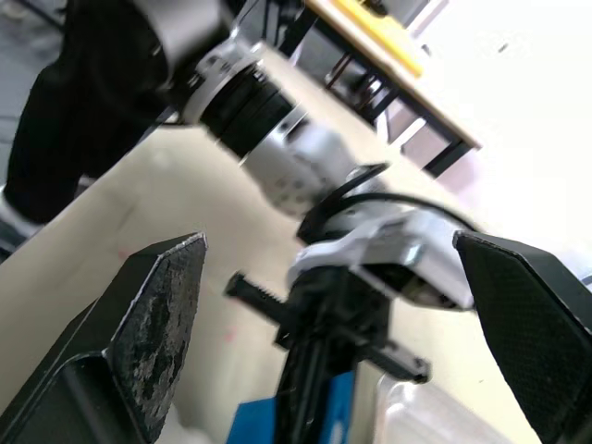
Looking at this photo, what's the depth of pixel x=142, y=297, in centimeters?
around 6.4 centimeters
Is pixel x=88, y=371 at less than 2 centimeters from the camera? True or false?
false
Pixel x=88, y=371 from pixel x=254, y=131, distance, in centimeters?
around 19.5 centimeters
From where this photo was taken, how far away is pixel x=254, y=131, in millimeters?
around 234 millimeters
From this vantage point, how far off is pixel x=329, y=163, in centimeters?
around 23.7 centimeters
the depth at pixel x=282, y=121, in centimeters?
around 23.6 centimeters
